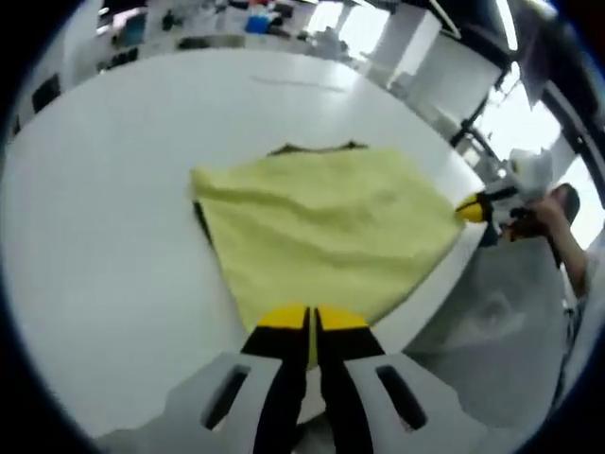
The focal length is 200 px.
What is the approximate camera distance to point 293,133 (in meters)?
0.293

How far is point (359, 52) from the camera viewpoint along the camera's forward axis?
320.9 centimetres

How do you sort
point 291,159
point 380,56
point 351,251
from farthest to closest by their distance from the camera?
point 380,56 → point 291,159 → point 351,251

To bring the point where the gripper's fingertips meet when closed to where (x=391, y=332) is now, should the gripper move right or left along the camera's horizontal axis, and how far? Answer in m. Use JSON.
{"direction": "right", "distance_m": 0.081}

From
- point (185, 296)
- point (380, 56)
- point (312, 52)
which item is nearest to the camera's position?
point (185, 296)

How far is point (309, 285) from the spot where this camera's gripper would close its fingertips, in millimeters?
36

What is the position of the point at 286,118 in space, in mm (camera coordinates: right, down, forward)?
(-40, -177, 316)

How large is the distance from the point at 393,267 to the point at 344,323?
125mm

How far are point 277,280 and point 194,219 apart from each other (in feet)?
0.310

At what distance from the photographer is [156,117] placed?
0.743 feet

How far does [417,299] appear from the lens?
0.625 ft

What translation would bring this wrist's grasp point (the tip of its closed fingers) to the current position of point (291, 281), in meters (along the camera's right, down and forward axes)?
(-0.012, -0.002, 0.033)

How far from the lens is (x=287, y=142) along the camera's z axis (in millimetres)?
274

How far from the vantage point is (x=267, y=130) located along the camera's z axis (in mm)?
276

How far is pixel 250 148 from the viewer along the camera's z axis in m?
0.243

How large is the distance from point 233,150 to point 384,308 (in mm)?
247

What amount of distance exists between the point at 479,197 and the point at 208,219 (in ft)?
1.261

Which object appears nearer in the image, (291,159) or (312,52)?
(291,159)

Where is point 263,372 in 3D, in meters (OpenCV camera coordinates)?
(-0.015, 0.048, 0.050)

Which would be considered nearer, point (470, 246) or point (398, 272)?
point (398, 272)

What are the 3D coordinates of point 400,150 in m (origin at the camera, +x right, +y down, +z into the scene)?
(0.198, -0.155, 0.393)

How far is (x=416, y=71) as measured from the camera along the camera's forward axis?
3.067 metres

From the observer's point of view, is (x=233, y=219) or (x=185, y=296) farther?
(x=233, y=219)

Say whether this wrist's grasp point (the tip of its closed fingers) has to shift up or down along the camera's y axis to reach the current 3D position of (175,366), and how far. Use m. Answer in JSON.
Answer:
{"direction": "down", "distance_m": 0.054}

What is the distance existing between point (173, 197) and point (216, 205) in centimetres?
5.3

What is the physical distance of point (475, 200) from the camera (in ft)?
0.823

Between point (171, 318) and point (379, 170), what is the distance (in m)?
0.328
